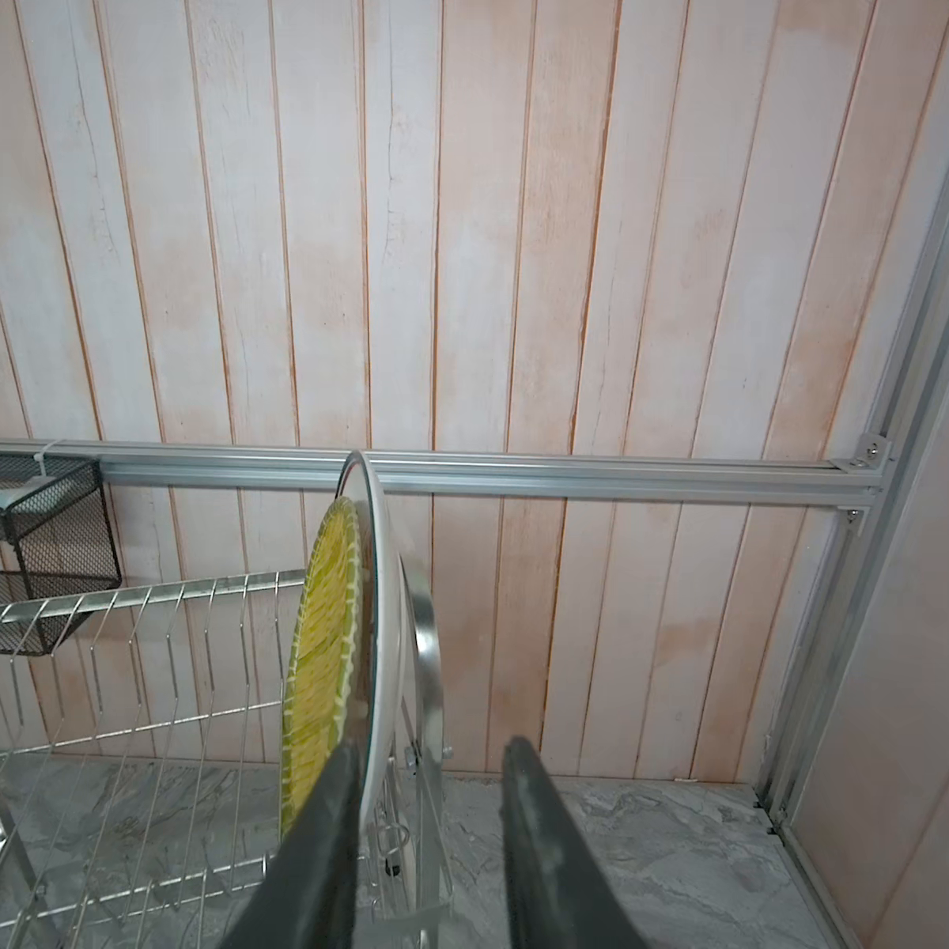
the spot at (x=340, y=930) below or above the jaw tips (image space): Below
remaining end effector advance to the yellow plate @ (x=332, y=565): 22.0 centimeters
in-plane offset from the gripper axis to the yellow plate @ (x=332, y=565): Left: 6.0 centimeters, down: 12.2 centimeters
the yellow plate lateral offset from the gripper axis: Left: 6.0 centimeters
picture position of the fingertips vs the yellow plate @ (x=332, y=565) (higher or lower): Lower
